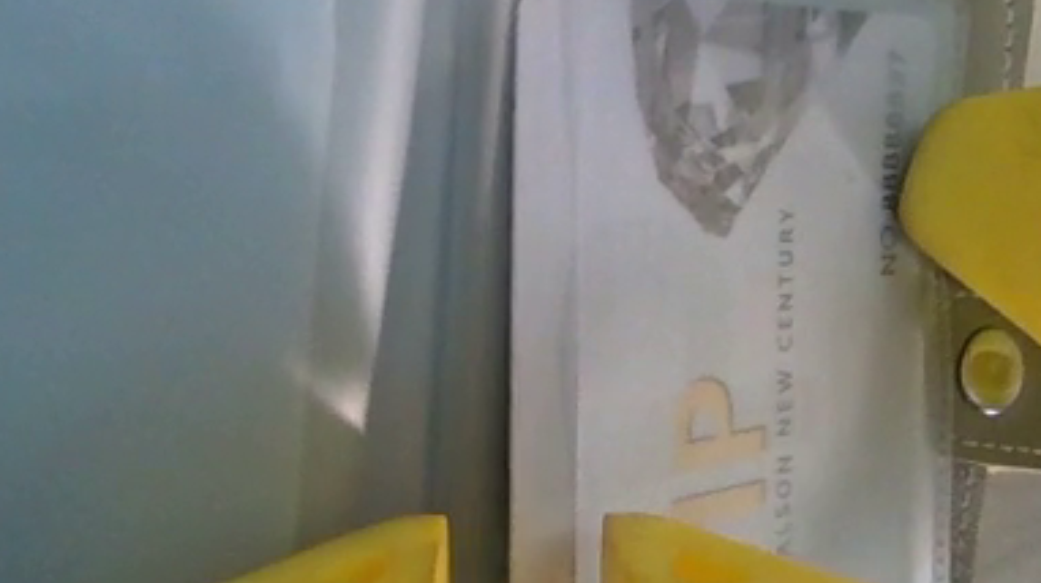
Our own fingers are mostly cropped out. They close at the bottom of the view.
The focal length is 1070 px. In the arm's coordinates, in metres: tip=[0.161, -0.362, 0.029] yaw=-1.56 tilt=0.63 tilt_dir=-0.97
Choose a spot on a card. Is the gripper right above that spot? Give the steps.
Card: at (723, 331)
Where the gripper would land: (511, 560)
Error right in the picture ≈ 0.025 m
Error up in the picture ≈ 0.018 m
Picture right, in the arm's axes = (cos(yaw), sin(yaw)) = (cos(-1.56), sin(-1.56)) = (0.011, -1.000)
Picture up, in the arm's axes = (-sin(yaw), cos(yaw)) = (1.000, 0.011)
Move = error right × picture right + error up × picture up = 0.025 × (0.011, -1.000) + 0.018 × (1.000, 0.011) = (0.018, -0.025) m
Target = tip + move = (0.161, -0.362) + (0.018, -0.025) = (0.179, -0.387) m
Distance to move = √(0.018² + (-0.025)²) = 0.031 m
Lined up (within 0.02 m)? 0.031 ≥ 0.02, so no
